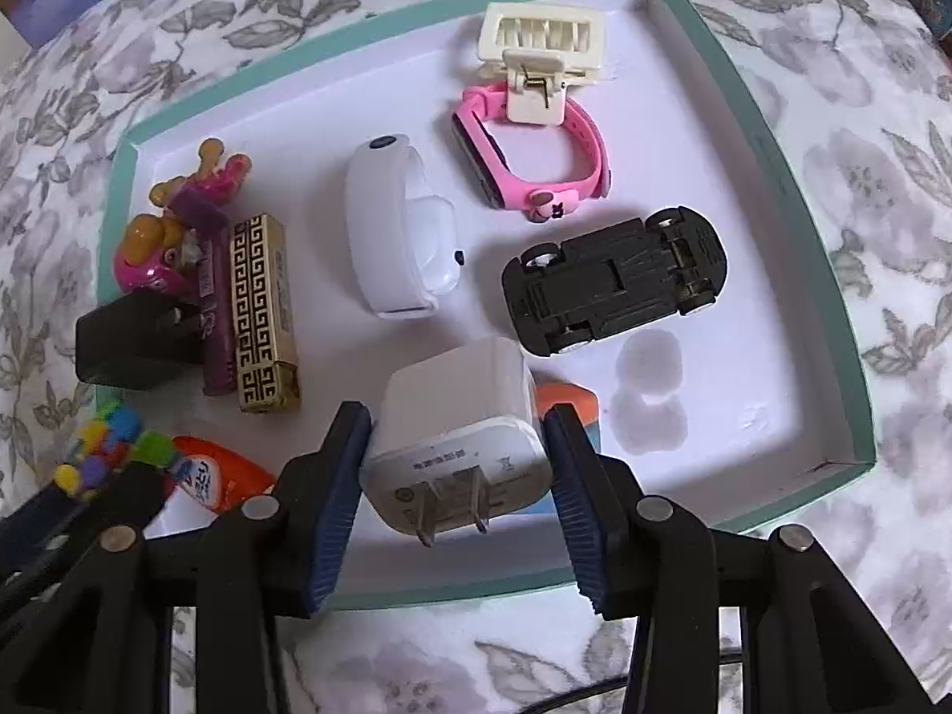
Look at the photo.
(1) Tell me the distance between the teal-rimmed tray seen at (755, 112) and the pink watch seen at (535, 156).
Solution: 9.2 centimeters or so.
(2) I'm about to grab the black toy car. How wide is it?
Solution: Around 3.4 centimeters across.
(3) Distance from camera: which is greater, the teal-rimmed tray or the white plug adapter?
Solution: The teal-rimmed tray is more distant.
